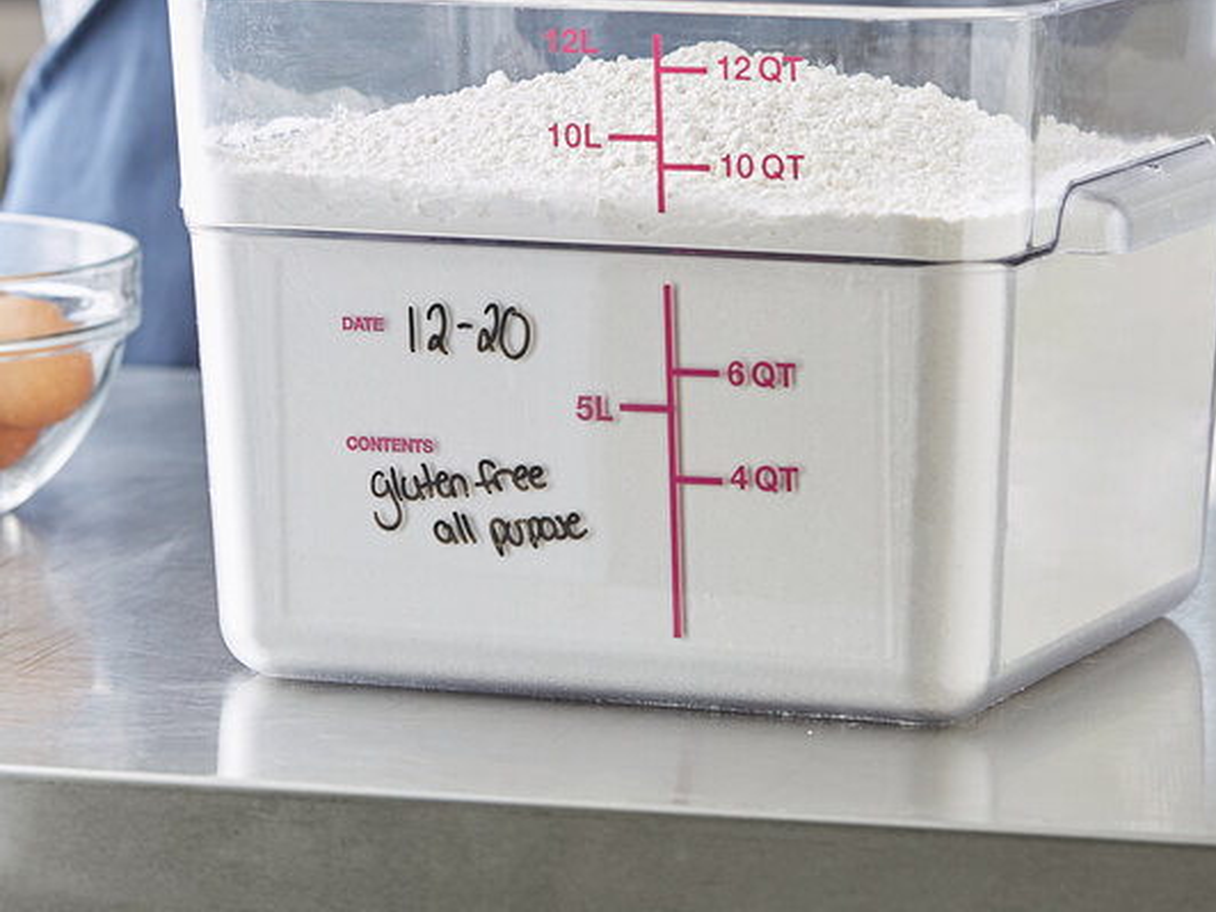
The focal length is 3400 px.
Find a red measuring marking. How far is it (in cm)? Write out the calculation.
Pixel: (675, 453)
Edge pixels: (670, 284), (680, 636)
Apparent size = √((680 − 670)² + (636 − 284)²) = 352 px
Actual size ≈ 10.1 cm
Distance from the camera = focal length × actual size ÷ apparent size = 3400 × 10.1 ÷ 352 = 97.6 cm
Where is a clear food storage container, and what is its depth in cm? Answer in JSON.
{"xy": [709, 307], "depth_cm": 96.7}
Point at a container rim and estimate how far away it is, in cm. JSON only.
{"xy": [803, 10], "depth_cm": 94.6}
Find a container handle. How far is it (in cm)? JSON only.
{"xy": [1160, 200], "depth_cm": 98.6}
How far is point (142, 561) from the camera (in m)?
1.15
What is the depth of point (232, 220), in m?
1.00
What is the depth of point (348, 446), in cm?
101.0
